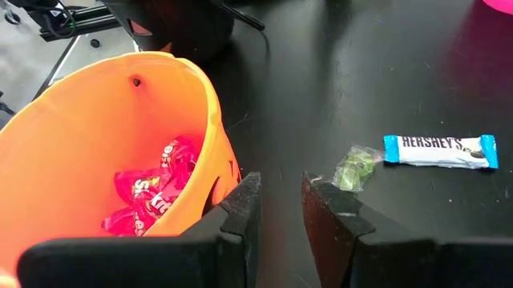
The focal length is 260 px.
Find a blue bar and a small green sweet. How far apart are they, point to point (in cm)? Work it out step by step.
Blue bar: at (437, 150), depth ≈ 24.6 cm
Small green sweet: at (355, 169), depth ≈ 25.1 cm
Gap across the image ≈ 7.9 cm
Depth gap = 25.1 - 24.6 = 0.5 cm
Straight-line distance = √(gap across the image² + depth gap²) = √(7.9² + 0.5²) = 7.9 cm
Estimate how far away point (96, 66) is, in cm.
22.0
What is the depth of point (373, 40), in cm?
35.6
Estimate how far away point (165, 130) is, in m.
0.272
